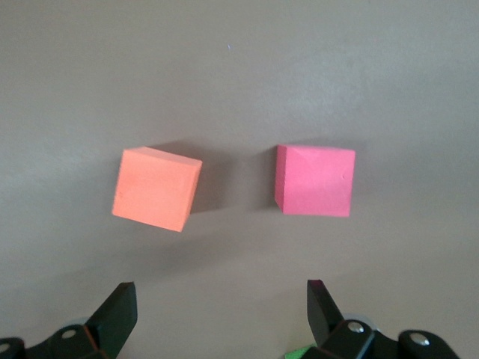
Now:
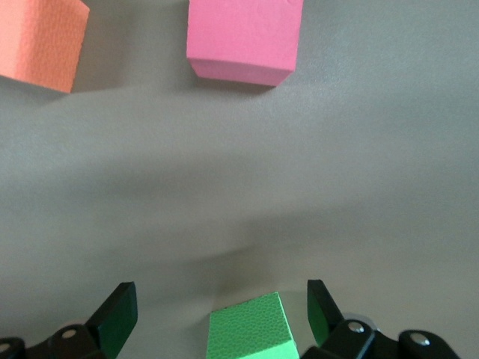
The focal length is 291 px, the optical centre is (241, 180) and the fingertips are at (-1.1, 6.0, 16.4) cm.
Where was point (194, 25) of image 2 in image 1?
[287, 195]
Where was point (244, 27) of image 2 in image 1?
[317, 194]
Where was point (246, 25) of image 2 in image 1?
[318, 193]
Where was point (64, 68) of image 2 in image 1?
[191, 204]
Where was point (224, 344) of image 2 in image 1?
out of view
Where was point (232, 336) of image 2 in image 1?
out of view
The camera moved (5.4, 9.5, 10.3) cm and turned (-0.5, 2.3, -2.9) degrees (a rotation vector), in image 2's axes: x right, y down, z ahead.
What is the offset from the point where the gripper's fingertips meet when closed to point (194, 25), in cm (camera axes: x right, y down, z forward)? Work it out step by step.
Match in image 1: (287, 195)
Lens distortion: small
With the camera's turn undone = (287, 195) rotated by (0.5, -2.3, 2.9) degrees = (274, 194)
Disparity in y = 194 - 25 = 169 px
Pixels from centre = 194 - 180 = 14 px
Depth = (focal length * move down - pixels from centre * move ahead) / disparity = (291 * 9.5 - 14 * 10.3) / 169 = (2764.5 - 144.2) / 169 = 2620.3 / 169 = 15.5 cm
Right of the camera = (x - centre x) * depth / focal length = (194 - 241) * 15.5 / 291 = -2.5 cm
Down from the camera = (y - centre y) * depth / focal length = (25 - 180) * 15.5 / 291 = -8.3 cm
Offset = (right, down, depth) - fingertips = (-2.5, -8.3, 15.5) - (-1.1, 6.0, 16.4) = (-1.4, -14.3, -0.9) cm
Is that point where the fingertips would close? no
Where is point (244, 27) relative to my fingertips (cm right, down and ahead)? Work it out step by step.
Match in image 1: (317, 194)
Lens distortion: small
With the camera's turn undone = (317, 194) rotated by (0.5, -2.3, 2.9) degrees = (304, 195)
Disparity in y = 195 - 27 = 168 px
Pixels from centre = 195 - 180 = 15 px
Depth = (focal length * move down - pixels from centre * move ahead) / disparity = (291 * 9.5 - 15 * 10.3) / 168 = (2764.5 - 154.5) / 168 = 2610 / 168 = 15.5 cm
Right of the camera = (x - centre x) * depth / focal length = (244 - 241) * 15.5 / 291 = 0.2 cm
Down from the camera = (y - centre y) * depth / focal length = (27 - 180) * 15.5 / 291 = -8.1 cm
Offset = (right, down, depth) - fingertips = (0.2, -8.1, 15.5) - (-1.1, 6.0, 16.4) = (1.3, -14.1, -0.9) cm
Is that point where the fingertips would close? no
